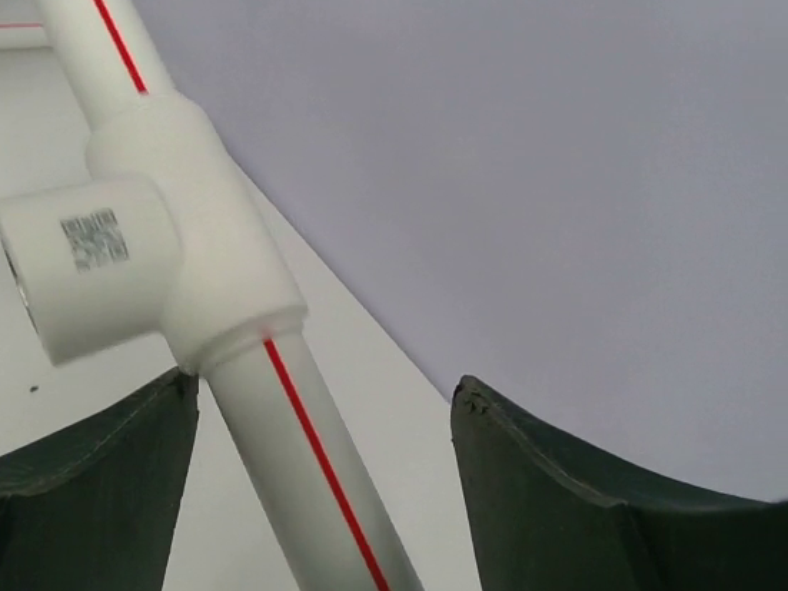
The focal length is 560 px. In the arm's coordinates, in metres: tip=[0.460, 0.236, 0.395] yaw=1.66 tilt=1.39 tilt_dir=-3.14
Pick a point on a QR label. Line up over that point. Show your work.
QR label: at (96, 238)
Spot straight below the gripper: (130, 536)
Offset right in the picture ≈ -0.062 m
Offset up in the picture ≈ 0.017 m
Picture right, in the arm's axes = (cos(yaw), sin(yaw)) = (cos(1.66), sin(1.66)) = (-0.089, 0.996)
Picture up, in the arm's axes = (-sin(yaw), cos(yaw)) = (-0.996, -0.089)
Move = offset right · picture right + offset up · picture up = -0.062 · (-0.089, 0.996) + 0.017 · (-0.996, -0.089) = (-0.011, -0.063) m
New position = tip + move = (0.460, 0.236) + (-0.011, -0.063) = (0.449, 0.173) m
Length of the move = √((-0.011)² + (-0.063)²) = 0.064 m
Lined up before moving (within 0.02 m)? 0.064 ≥ 0.02, so no
